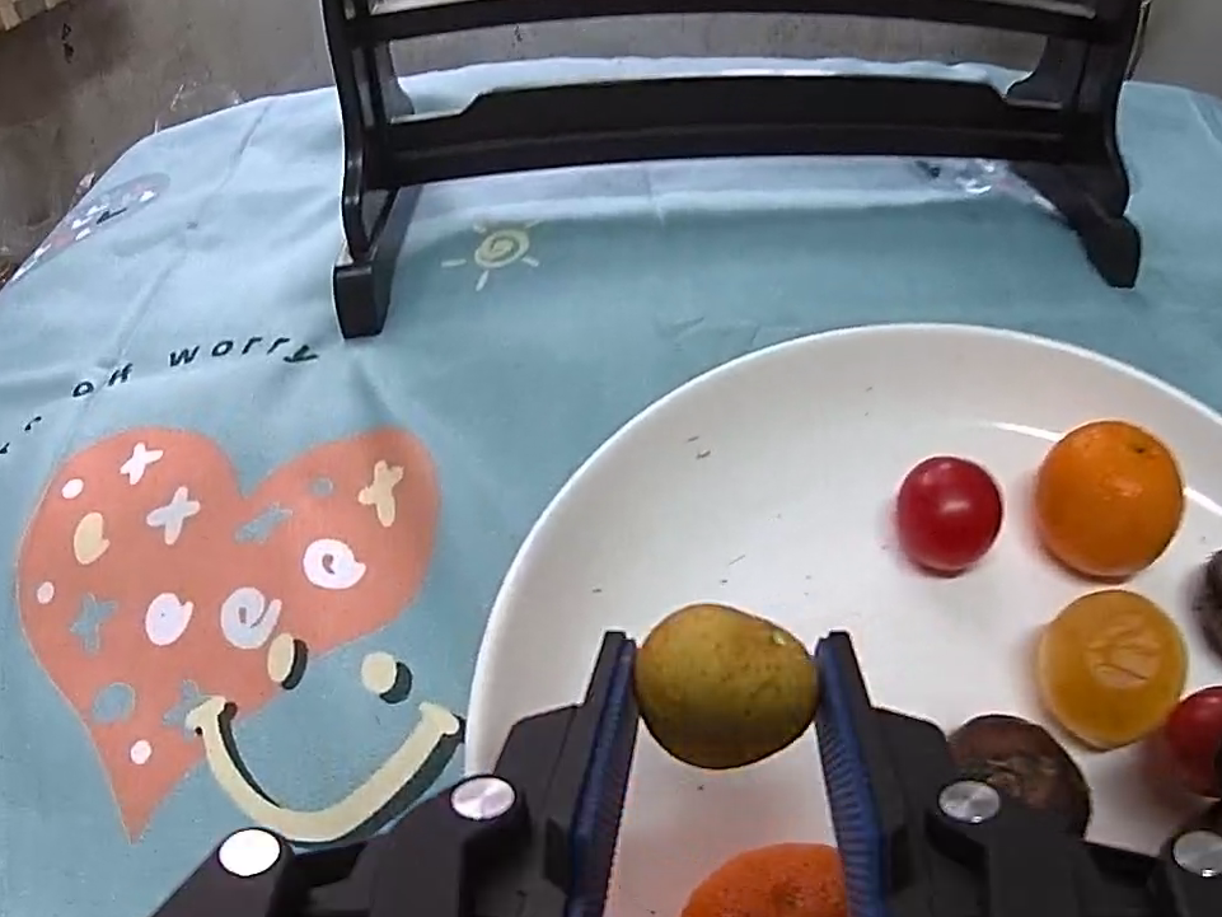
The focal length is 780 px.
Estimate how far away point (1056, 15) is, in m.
0.302
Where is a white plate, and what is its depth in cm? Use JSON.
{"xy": [773, 436], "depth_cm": 23.0}
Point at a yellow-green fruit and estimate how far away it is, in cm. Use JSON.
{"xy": [725, 684], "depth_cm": 10.5}
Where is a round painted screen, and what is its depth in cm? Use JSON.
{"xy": [759, 92], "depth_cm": 32.3}
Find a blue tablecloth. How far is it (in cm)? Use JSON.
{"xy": [85, 358], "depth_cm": 25.3}
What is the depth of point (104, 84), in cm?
71.1
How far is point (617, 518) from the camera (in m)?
0.200
